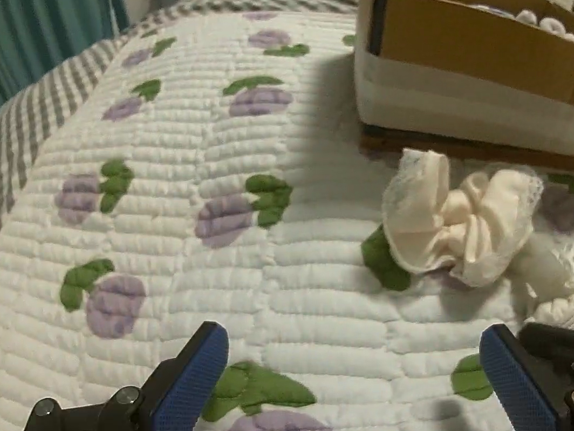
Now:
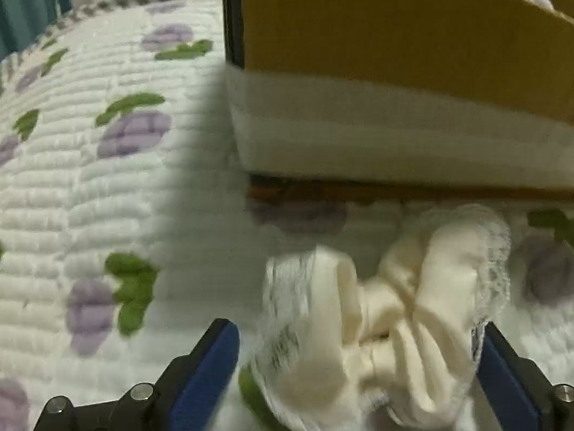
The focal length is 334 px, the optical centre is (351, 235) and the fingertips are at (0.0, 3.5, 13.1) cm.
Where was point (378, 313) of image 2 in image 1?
[456, 205]
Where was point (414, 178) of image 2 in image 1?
[473, 137]
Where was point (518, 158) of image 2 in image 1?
[539, 127]
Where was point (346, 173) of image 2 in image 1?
[430, 129]
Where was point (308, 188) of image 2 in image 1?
[402, 142]
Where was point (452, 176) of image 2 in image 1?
[498, 138]
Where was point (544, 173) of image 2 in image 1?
[558, 141]
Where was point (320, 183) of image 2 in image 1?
[410, 138]
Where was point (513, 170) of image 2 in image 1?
[537, 136]
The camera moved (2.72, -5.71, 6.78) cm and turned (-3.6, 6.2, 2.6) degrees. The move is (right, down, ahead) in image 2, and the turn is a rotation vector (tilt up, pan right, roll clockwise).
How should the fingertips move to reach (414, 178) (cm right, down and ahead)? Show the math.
In image 1: (473, 137)
Lens distortion: too large to triangulate
Depth by eye ~ 14.3 cm
Right of the camera = (x - centre x) * depth / focal length = (414 - 351) * 14.3 / 334 = 2.7 cm
Down from the camera = (y - centre y) * depth / focal length = (178 - 235) * 14.3 / 334 = -2.4 cm
From the fingertips = (right, down, depth) - fingertips = (2.7, -2.4, 14.3) - (0.0, 3.5, 13.1) = (2.7, -5.9, 1.2) cm
Between the fingers? no
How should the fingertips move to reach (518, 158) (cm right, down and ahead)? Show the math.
In image 1: (539, 127)
Lens distortion: too large to triangulate
Depth by eye ~ 13.6 cm
Right of the camera ~ 7.6 cm
Down from the camera ~ -3.5 cm
From the fingertips = (right, down, depth) - fingertips = (7.6, -3.5, 13.6) - (0.0, 3.5, 13.1) = (7.6, -7.0, 0.5) cm
Between the fingers? no
